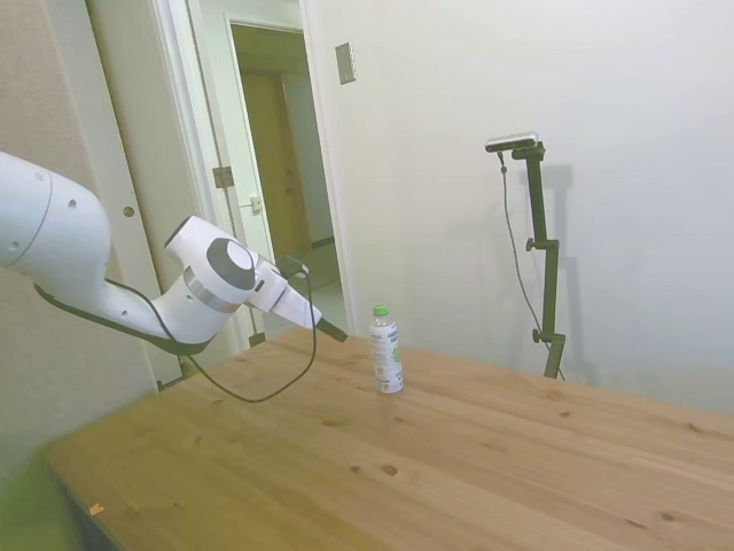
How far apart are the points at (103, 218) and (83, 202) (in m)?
0.028
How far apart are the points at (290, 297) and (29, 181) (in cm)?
38.3
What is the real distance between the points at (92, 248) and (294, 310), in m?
0.320
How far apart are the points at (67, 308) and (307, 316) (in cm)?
33.6
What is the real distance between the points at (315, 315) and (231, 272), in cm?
17.3
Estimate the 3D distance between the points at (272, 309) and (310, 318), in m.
0.064
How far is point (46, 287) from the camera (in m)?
0.505
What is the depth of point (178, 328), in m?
0.648
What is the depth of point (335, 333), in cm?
84.0
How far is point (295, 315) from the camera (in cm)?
74.1
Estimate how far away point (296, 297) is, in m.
0.738
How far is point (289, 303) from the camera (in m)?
0.735
